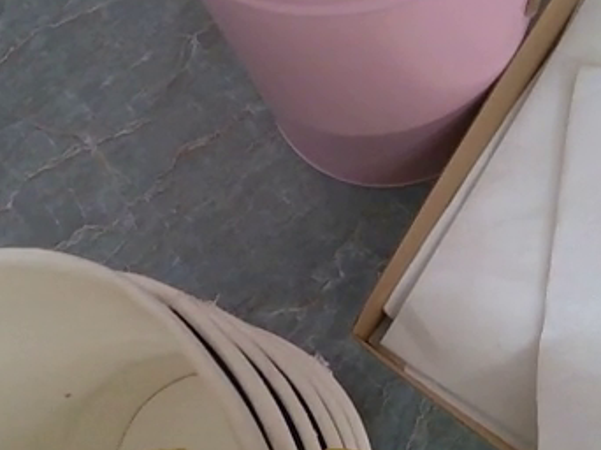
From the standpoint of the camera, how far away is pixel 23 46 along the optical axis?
343 millimetres

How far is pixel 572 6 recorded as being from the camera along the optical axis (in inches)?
10.24

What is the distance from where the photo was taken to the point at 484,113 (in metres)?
0.230

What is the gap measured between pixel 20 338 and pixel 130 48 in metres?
0.232

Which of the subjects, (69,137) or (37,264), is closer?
(37,264)

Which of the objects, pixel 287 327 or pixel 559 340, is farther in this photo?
pixel 287 327

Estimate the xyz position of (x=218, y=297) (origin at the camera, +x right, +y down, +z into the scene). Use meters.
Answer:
(-0.035, 0.031, 0.290)

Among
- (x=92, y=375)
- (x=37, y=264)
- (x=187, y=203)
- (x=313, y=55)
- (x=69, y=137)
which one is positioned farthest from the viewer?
(x=69, y=137)

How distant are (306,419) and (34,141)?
260 mm

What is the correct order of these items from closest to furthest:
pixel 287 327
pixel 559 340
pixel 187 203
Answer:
pixel 559 340 < pixel 287 327 < pixel 187 203

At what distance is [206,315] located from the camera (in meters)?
0.105

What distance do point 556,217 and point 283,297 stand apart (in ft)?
0.357

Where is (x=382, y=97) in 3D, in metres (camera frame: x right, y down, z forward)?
(0.024, -0.037, 0.204)

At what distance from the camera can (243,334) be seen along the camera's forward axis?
0.112m

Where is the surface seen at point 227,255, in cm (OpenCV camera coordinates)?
(-3.2, 1.3, 29.4)

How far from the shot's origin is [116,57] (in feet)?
1.080

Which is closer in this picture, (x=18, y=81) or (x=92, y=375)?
(x=92, y=375)

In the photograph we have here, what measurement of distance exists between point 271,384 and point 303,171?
19.4cm

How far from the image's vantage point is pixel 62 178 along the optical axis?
32.0 cm

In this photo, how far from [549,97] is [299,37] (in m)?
0.128

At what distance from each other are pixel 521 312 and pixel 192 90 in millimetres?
173

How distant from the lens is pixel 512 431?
9.09 inches

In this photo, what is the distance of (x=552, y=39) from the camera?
10.43 inches
